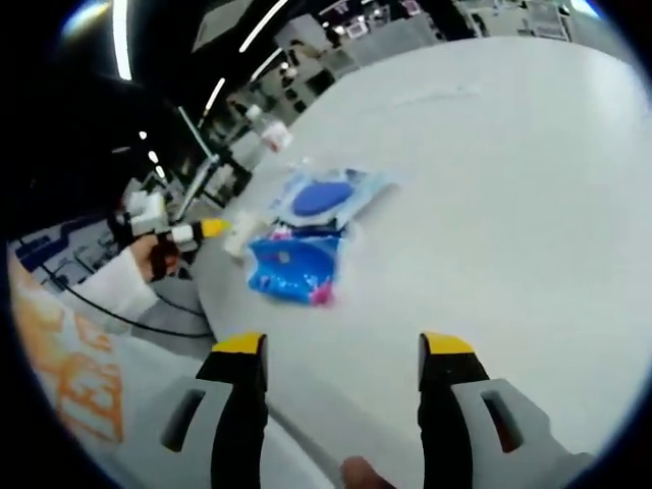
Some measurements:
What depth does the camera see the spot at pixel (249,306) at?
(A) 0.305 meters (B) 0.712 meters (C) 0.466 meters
A
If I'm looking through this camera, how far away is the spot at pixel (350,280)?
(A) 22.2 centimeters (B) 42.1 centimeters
A
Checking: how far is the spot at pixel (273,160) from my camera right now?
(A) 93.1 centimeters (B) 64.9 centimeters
B
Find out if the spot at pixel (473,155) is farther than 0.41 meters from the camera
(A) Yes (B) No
B
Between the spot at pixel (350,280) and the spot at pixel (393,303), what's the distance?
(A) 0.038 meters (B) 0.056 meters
B
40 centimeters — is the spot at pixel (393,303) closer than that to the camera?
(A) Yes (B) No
A
